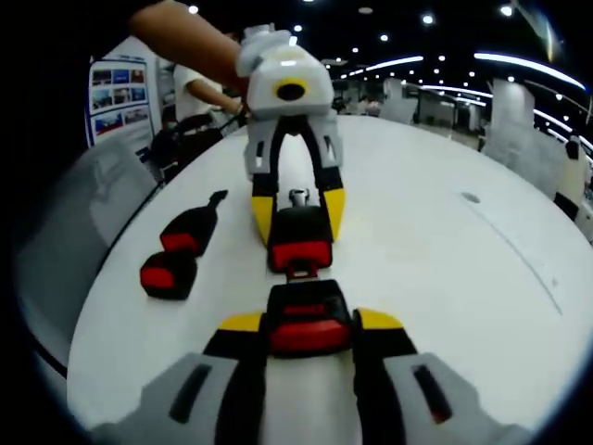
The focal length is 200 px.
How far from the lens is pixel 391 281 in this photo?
0.475 feet

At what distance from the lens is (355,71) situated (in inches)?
164.83

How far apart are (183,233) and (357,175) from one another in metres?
0.279

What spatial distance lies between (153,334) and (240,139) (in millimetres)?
809

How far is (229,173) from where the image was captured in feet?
1.255

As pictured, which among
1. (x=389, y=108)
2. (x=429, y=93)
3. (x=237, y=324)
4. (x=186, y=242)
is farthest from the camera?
(x=429, y=93)

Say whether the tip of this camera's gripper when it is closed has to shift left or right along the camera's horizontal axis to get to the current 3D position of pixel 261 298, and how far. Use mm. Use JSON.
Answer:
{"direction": "left", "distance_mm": 36}

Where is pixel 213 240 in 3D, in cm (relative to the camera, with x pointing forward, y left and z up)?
(20.3, 10.1, -1.5)

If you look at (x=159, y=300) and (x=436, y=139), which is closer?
(x=159, y=300)

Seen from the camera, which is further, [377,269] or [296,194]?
[296,194]

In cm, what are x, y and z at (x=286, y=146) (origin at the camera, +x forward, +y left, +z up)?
(52.7, 4.7, 23.0)

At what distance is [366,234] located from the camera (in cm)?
19.5

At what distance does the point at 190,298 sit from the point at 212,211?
4.45 inches

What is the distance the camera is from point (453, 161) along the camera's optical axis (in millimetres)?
414

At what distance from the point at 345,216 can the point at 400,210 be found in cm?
7.5

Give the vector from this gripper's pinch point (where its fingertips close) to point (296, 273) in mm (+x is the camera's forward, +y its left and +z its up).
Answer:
(19, 10, 27)

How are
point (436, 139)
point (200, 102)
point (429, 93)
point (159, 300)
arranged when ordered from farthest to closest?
point (429, 93), point (200, 102), point (436, 139), point (159, 300)

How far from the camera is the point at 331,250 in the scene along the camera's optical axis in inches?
5.93

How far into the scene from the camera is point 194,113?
932mm

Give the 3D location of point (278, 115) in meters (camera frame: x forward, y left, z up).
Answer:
(0.156, 0.023, 0.102)

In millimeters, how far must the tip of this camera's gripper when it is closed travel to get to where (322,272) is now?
44

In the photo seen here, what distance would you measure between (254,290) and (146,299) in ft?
0.379

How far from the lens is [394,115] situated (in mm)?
1225

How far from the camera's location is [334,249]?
0.180m

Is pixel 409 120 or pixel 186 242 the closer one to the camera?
pixel 186 242

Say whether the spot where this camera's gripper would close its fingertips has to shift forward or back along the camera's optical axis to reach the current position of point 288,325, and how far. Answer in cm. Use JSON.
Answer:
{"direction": "back", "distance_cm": 3.0}
